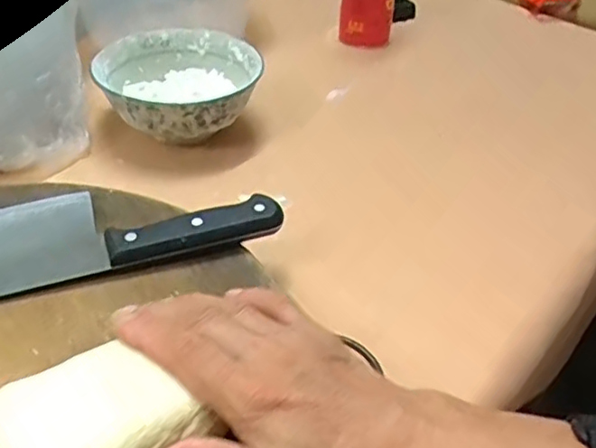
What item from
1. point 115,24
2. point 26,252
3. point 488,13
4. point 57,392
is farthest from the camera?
point 488,13

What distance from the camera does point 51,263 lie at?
37.9 cm

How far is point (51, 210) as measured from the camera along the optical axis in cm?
41.0

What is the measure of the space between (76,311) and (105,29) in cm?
43.6

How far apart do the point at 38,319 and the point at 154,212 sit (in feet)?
0.360

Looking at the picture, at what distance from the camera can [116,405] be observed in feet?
0.869

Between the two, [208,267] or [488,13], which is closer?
[208,267]

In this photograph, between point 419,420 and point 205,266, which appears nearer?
point 419,420

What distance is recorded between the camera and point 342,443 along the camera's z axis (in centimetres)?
26.2

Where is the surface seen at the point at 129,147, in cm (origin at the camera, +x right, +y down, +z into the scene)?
(-14.9, -6.8, 55.8)

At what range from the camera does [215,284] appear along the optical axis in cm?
38.3

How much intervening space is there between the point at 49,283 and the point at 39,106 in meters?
0.222

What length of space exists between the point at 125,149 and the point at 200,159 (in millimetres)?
67

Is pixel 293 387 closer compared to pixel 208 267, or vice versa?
pixel 293 387

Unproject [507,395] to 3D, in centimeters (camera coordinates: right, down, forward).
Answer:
(13.5, 11.0, 40.3)

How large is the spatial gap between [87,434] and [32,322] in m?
0.120

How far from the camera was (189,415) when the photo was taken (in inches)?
10.63

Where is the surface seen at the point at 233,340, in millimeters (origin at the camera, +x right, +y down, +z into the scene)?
(-29, 53, 287)

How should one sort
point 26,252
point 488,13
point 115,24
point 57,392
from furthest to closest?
point 488,13 → point 115,24 → point 26,252 → point 57,392

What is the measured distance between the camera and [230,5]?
73.0 centimetres

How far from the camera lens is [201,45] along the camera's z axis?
0.619 metres

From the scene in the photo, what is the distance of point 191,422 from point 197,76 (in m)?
0.413

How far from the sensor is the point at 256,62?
0.579m
